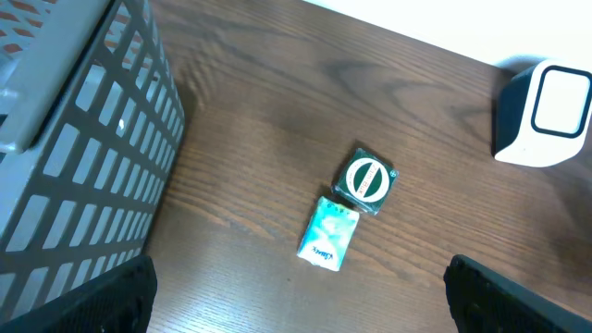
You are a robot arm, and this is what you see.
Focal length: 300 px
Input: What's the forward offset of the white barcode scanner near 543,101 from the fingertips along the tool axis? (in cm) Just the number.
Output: 29.9
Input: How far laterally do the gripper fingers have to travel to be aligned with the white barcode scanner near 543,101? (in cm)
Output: right by 30.6
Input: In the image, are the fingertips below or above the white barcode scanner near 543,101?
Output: below
